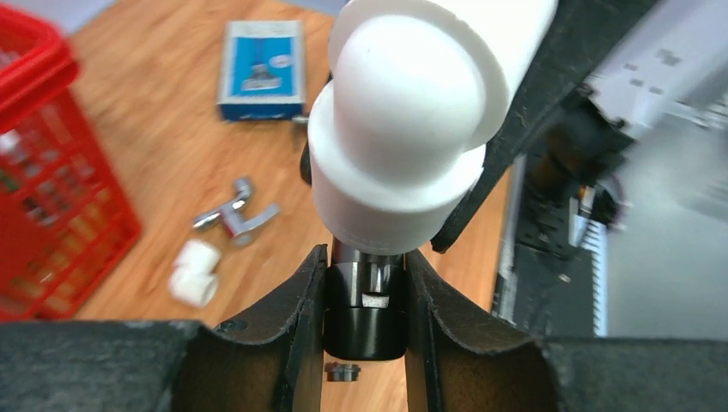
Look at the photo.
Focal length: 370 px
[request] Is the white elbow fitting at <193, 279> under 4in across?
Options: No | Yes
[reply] Yes
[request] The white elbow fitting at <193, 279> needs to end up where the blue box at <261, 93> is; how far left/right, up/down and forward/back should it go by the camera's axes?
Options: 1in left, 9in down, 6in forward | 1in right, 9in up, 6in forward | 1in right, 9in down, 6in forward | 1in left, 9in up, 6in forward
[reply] 1in right, 9in up, 6in forward
